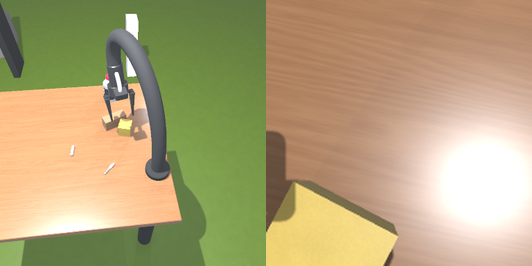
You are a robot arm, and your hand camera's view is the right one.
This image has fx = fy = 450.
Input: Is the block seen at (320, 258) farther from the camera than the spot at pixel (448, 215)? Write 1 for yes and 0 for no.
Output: 0
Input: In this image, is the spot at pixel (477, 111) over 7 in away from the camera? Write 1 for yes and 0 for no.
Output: 1
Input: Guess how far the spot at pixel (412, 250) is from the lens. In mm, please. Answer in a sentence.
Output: The camera is separated from the spot at pixel (412, 250) by 234 mm.
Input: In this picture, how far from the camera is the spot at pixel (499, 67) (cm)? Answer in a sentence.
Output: In camera coordinates, the spot at pixel (499, 67) has a depth of 24.6 cm.
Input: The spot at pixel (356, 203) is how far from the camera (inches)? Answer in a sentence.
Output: From the lens, the spot at pixel (356, 203) is about 9.2 in away.
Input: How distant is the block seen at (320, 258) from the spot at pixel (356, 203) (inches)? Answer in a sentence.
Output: The spot at pixel (356, 203) and the block seen at (320, 258) sit about 2.2 in from each other.
